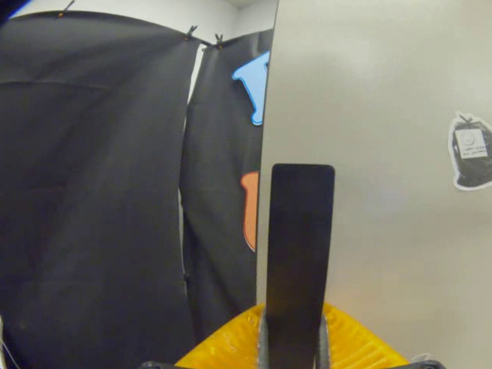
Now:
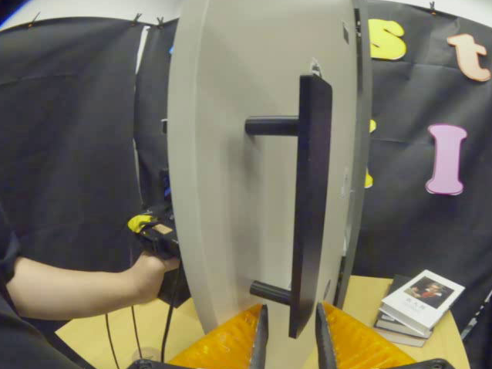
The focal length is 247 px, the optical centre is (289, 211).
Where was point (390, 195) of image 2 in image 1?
hidden
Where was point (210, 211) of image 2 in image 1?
moved
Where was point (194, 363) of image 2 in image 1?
on the gripper
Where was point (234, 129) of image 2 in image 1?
moved
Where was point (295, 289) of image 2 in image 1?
moved
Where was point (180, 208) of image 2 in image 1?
moved
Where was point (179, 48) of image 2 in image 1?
moved
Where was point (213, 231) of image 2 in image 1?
moved
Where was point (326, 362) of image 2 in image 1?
on the gripper
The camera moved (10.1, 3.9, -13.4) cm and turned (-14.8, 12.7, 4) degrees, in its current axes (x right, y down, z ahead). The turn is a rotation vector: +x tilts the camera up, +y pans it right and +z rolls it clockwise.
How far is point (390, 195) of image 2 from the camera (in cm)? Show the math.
Match in image 1: hidden, so can't triangulate
Depth by eye ≈ 75.7 cm
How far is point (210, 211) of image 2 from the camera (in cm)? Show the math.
Match in image 1: it moved, so can't triangulate
Depth by eye ≈ 10.5 cm
